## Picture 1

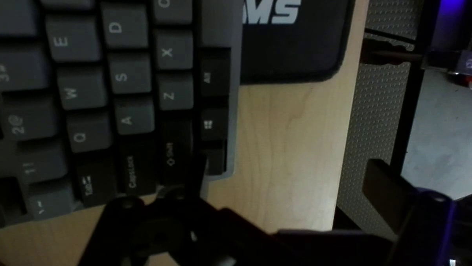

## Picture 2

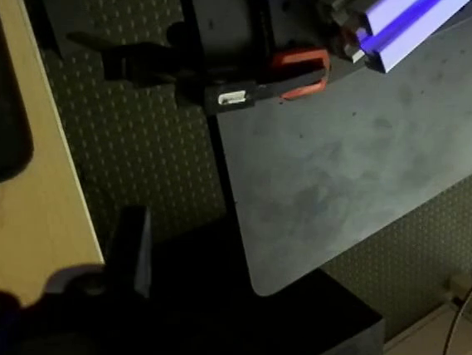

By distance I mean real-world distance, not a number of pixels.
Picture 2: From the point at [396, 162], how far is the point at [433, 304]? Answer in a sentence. The vector from the point at [396, 162] to the point at [433, 304] has a length of 1822 mm.
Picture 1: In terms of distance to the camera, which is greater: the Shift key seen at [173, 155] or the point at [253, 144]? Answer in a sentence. Between the Shift key seen at [173, 155] and the point at [253, 144], the one lying at greater depth is the point at [253, 144].
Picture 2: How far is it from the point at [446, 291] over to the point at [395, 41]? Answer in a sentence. From the point at [446, 291] to the point at [395, 41] it is 1993 mm.
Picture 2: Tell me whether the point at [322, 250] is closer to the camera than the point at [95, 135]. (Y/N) Y.
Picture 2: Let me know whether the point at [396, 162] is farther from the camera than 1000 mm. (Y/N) N.
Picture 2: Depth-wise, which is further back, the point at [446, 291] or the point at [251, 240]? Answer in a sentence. Between the point at [446, 291] and the point at [251, 240], the greater distance from the camera belongs to the point at [446, 291].
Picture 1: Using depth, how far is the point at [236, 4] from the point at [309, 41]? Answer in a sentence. Between the point at [236, 4] and the point at [309, 41], the distance is 63 mm.
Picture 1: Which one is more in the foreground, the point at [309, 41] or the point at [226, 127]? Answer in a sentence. The nearer to the camera, of the point at [309, 41] and the point at [226, 127], is the point at [226, 127].
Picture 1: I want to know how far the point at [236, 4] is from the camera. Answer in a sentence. By my estimate, the point at [236, 4] is 128 mm from the camera.
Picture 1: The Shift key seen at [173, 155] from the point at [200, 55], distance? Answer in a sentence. Going straight from the Shift key seen at [173, 155] to the point at [200, 55] covers 50 mm.
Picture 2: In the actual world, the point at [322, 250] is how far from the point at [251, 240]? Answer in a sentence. The 3D distance between the point at [322, 250] and the point at [251, 240] comes to 75 mm.
